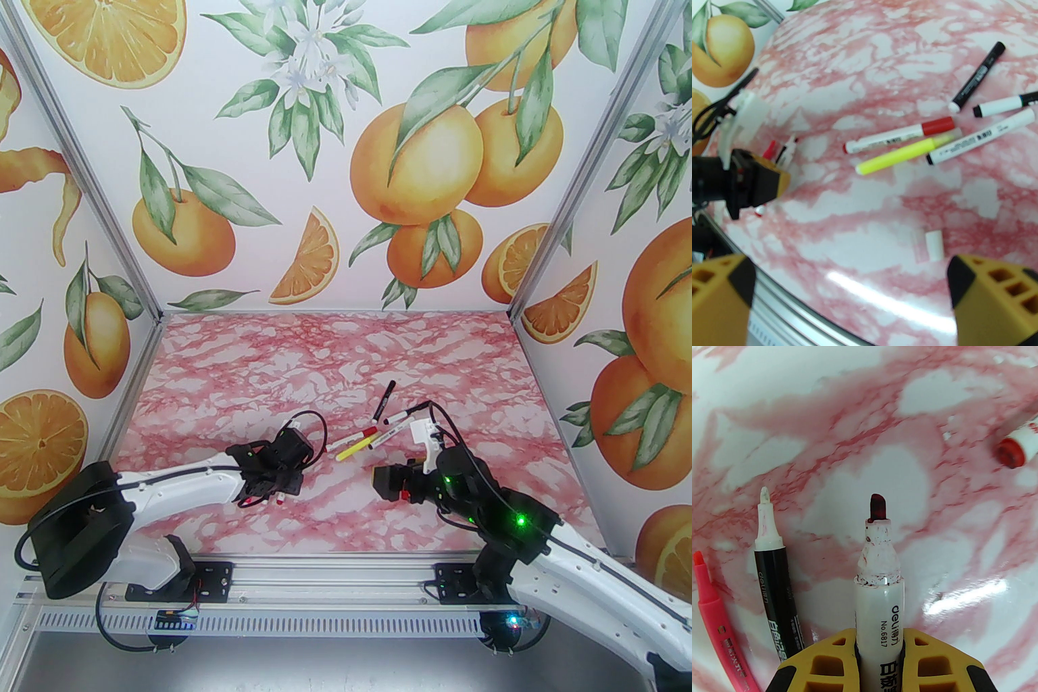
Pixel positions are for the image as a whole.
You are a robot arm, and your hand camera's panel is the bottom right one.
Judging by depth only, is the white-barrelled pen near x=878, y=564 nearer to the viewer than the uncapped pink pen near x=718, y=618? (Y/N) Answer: Y.
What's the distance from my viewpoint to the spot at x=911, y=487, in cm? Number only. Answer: 10.5
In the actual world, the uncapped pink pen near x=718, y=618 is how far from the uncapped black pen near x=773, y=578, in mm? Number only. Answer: 47
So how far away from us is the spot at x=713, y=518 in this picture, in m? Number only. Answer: 0.107
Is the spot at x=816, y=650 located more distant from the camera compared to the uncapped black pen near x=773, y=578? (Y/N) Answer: N.
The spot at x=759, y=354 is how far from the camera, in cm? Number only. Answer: 10.3
